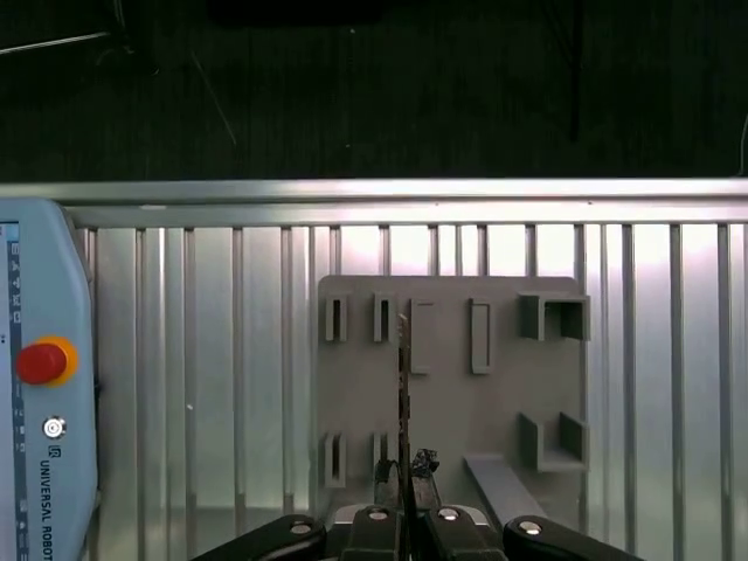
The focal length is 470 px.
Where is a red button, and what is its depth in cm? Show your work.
Position in the image: (42, 361)
Edges: (42, 344), (42, 383)
Size in the image = 383 - 344 = 39 px
Physical size ≈ 2.8 cm
Distance from the camera = focal length × physical size / size in the image = 470 × 2.8 / 39 = 33.7 cm
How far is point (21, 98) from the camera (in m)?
1.158
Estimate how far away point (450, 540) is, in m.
0.104
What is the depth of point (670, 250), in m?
0.374
